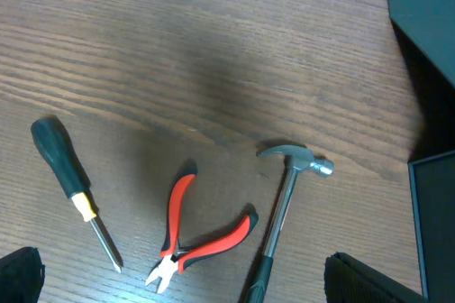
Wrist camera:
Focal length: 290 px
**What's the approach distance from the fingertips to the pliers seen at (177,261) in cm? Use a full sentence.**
To be level with the pliers seen at (177,261), the gripper must still advance 11.2 cm.

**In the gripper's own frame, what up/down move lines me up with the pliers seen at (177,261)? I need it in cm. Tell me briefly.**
Move 10.9 cm down.

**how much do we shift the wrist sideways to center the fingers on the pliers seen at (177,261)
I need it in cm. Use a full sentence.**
I need to move sideways to line up with the pliers seen at (177,261), and the move is 0.6 cm left.

